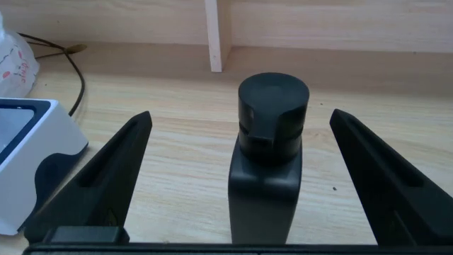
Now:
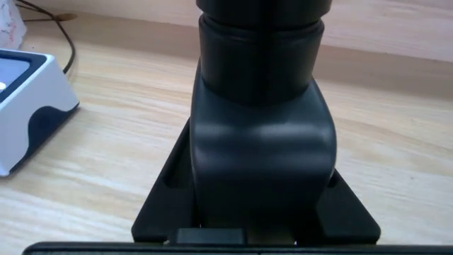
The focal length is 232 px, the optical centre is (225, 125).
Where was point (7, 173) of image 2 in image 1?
[15, 233]
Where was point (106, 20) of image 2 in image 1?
[114, 47]
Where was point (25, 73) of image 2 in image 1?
[29, 124]
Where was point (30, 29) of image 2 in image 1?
[43, 65]
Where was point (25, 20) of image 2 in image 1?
[37, 58]
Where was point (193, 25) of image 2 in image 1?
[201, 43]
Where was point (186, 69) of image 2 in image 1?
[196, 93]
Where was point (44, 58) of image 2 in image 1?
[48, 104]
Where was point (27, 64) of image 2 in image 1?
[32, 112]
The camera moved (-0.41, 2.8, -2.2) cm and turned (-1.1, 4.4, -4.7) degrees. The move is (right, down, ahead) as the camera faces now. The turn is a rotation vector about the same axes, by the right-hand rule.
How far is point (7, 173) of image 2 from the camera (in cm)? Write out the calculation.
Same point in image 1: (15, 233)
Lens distortion: small
With the camera's turn undone = (15, 233) rotated by (1.1, -4.4, 4.7) degrees = (-27, 216)
Disparity in y = 216 - 173 = 43 px
Pixels from centre = 216 - 125 = 91 px
Depth = (focal length * move down - pixels from centre * move ahead) / disparity = (232 * 2.8 - 91 * (-2.2)) / 43 = (649.6 - (-200.2)) / 43 = 849.8 / 43 = 19.8 cm
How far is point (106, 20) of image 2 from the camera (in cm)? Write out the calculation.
Same point in image 1: (114, 47)
Lens distortion: small
With the camera's turn undone = (114, 47) rotated by (1.1, -4.4, 4.7) degrees = (98, 29)
Disparity in y = 29 - 20 = 9 px, too small to triangulate
Estimated depth: about 47.5 cm
